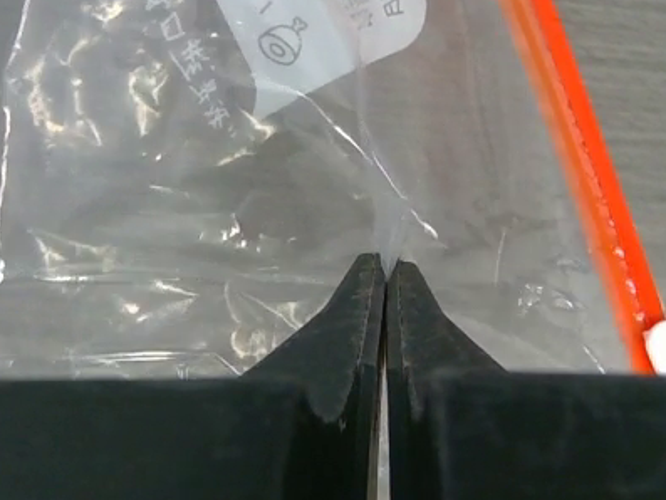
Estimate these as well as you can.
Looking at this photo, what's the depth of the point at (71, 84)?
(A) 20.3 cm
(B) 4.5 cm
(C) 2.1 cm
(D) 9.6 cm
(A) 20.3 cm
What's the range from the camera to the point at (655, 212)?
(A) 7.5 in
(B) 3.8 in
(A) 7.5 in
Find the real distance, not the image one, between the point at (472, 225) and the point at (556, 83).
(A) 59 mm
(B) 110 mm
(A) 59 mm
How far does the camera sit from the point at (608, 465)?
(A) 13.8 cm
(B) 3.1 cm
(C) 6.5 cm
(B) 3.1 cm
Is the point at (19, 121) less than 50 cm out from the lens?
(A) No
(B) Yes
(B) Yes
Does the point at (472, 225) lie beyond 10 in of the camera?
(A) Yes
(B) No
(B) No
